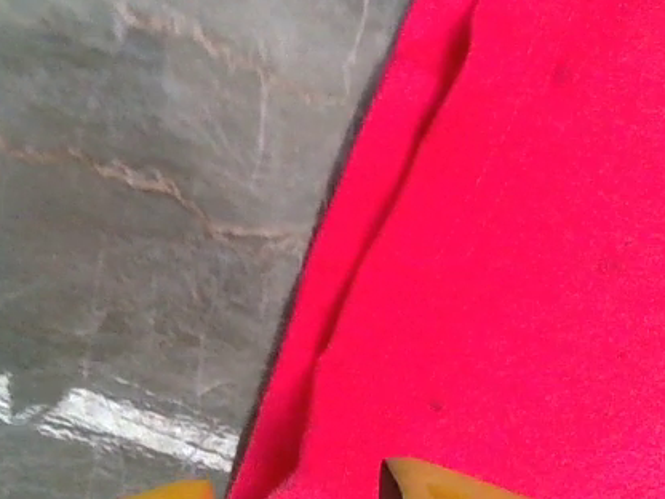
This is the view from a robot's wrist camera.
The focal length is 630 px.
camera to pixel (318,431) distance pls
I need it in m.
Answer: Depth: 0.134 m.
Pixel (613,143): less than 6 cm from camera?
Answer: no
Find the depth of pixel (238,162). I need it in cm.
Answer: Somewhere near 11.7 cm.
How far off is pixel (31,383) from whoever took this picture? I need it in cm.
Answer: Around 11.2 cm.
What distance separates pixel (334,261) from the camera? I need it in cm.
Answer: It's 12.8 cm away.
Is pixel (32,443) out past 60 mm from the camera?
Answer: yes
